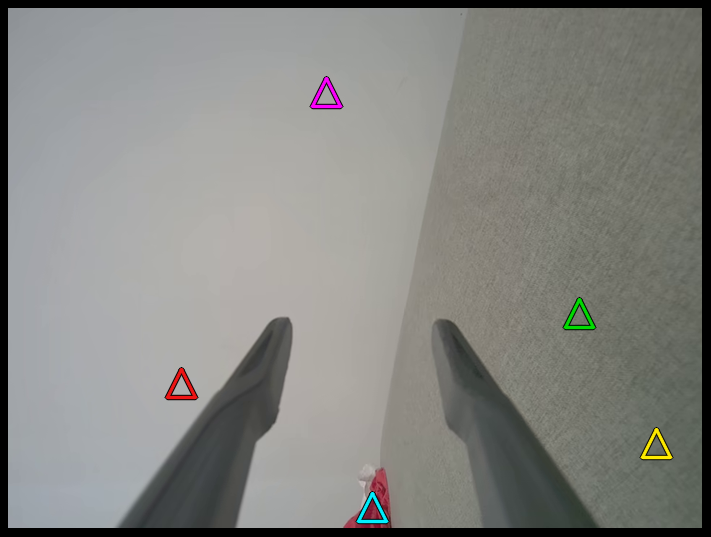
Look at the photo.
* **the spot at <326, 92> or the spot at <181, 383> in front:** the spot at <326, 92>
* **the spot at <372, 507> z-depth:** 55 cm
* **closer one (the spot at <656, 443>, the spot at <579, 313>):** the spot at <656, 443>
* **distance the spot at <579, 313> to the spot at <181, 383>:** 77 cm
